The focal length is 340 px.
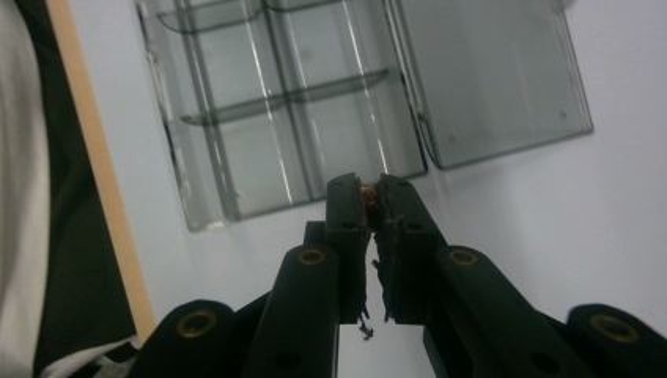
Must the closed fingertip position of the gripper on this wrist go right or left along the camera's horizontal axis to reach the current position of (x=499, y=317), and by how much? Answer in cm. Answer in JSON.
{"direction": "right", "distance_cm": 1.9}

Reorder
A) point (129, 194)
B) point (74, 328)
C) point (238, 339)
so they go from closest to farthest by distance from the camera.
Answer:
point (238, 339)
point (129, 194)
point (74, 328)

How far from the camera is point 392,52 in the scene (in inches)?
8.44

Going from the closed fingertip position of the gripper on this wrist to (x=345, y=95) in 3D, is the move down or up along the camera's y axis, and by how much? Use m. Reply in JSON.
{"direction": "up", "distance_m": 0.065}

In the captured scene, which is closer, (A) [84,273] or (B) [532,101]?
(B) [532,101]

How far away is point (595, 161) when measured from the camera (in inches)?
8.77

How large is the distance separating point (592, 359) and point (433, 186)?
16.8cm

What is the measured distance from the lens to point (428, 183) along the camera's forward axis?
21.7 cm

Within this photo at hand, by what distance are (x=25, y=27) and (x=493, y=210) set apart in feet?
1.19

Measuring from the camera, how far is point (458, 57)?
21.9 cm

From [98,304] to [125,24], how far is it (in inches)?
7.75

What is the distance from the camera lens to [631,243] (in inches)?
8.80

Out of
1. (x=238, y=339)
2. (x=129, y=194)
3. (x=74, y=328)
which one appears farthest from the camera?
(x=74, y=328)

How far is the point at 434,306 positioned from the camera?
7.7 cm

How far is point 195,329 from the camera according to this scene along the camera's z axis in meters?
0.06

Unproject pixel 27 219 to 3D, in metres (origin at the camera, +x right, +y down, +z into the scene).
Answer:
(-0.214, 0.022, 0.238)

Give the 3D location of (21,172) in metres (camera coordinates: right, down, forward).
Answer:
(-0.218, -0.011, 0.237)

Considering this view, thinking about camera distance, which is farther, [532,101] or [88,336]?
[88,336]

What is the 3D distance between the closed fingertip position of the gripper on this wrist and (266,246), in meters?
0.12

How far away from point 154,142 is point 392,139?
148 millimetres

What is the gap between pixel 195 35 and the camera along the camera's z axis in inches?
8.20

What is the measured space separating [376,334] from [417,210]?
15.5 cm

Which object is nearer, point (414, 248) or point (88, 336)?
point (414, 248)

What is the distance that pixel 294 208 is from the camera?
213 millimetres

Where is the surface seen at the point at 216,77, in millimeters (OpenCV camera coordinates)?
(-72, -68, 210)

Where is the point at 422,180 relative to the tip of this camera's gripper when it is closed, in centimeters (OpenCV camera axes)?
(4.8, -1.2, 10.5)

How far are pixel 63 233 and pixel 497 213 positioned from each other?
0.31 meters
